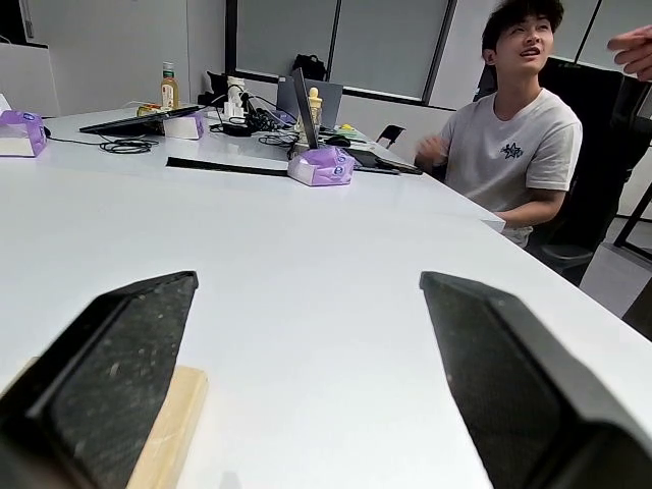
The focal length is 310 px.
What's the range from the camera to the point at 393,379, in cm? Format: JSON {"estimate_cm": 21.7}
How far away from the viewer does the point at 482,138 sit, in cm? Format: JSON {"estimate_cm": 93.3}
Compute the norm of the vector from the point at 17,239 to the point at 166,87. (in cm) Format: JSON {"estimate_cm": 96.1}
Given the point at 364,357 and the point at 478,439, return the one farther from the camera. Format: JSON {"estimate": "point at 364,357"}
Distance between the point at 364,357 and the point at 478,439 please
(in cm) Format: JSON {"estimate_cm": 16.4}
